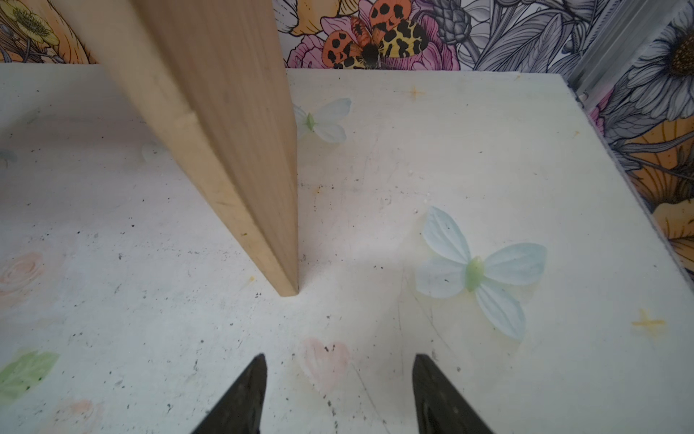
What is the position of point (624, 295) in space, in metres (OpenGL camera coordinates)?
(0.227, -0.049, -0.193)

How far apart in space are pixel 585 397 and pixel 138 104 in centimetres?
27.3

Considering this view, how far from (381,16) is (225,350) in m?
0.409

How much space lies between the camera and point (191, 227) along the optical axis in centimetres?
23.4

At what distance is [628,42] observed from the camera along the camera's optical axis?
0.998 ft

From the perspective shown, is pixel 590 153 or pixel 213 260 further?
pixel 590 153

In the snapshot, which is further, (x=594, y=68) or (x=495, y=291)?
(x=594, y=68)

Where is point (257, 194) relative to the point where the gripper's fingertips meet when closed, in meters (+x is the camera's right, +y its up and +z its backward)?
(-0.038, 0.066, -0.018)

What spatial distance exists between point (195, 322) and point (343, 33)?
38.6cm

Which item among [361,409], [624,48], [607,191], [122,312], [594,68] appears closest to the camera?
[361,409]

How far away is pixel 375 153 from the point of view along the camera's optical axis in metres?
0.269

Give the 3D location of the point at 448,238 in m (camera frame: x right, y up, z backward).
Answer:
(0.098, -0.008, -0.220)

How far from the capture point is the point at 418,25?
0.333 meters

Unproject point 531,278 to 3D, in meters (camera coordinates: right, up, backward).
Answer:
(0.159, -0.038, -0.201)

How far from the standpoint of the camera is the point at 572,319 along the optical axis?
0.609 ft

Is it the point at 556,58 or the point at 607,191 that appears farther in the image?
the point at 556,58

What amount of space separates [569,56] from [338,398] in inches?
19.81

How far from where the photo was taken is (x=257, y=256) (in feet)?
0.441

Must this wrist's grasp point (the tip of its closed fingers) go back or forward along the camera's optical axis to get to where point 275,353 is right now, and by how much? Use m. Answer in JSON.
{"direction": "forward", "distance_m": 0.085}

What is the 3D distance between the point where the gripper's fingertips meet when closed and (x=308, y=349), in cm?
9.4

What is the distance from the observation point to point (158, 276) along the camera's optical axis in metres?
0.211

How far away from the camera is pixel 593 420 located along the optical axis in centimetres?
15.6

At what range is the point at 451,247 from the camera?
0.215m

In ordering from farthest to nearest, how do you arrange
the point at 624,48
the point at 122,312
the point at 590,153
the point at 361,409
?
1. the point at 624,48
2. the point at 590,153
3. the point at 122,312
4. the point at 361,409

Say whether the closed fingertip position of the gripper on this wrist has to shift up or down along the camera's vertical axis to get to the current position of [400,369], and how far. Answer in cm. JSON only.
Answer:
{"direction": "down", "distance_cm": 4.3}

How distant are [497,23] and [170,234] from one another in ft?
1.513

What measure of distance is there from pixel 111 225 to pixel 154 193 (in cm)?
4.6
